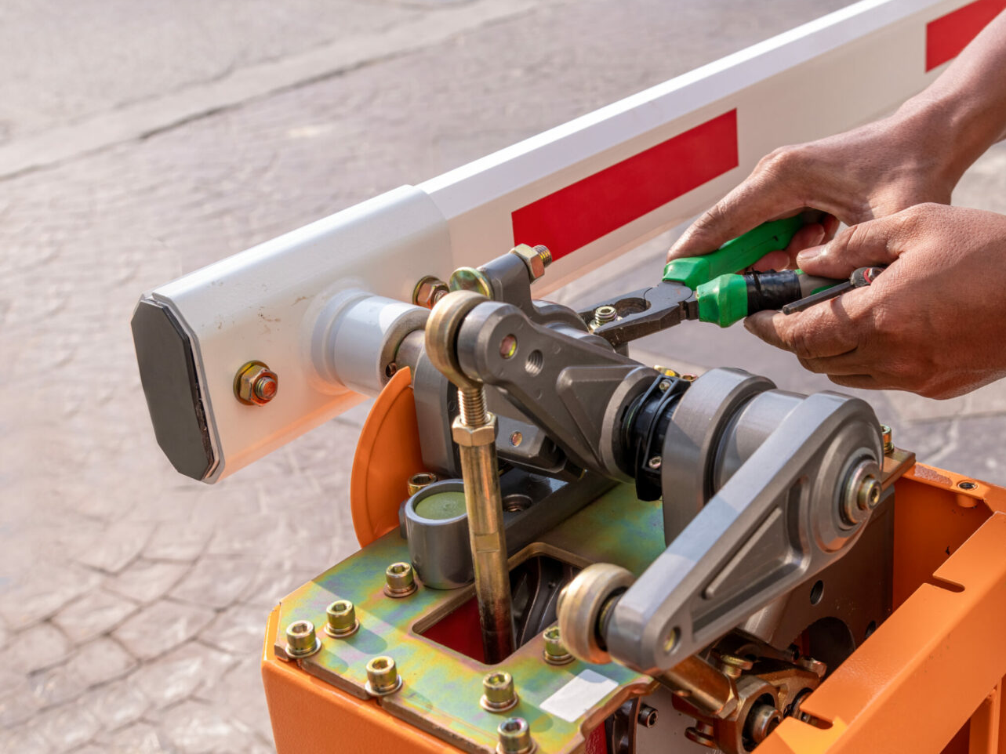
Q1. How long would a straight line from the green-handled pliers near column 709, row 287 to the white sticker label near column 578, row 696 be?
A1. I'd say 0.269 meters.

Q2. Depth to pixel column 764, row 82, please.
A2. Maybe 1.121 meters.

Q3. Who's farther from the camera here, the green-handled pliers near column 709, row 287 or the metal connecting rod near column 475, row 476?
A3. the green-handled pliers

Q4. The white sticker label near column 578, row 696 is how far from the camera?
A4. 0.760 meters from the camera.

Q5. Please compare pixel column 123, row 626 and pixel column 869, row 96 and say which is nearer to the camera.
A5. I'd say pixel column 869, row 96.

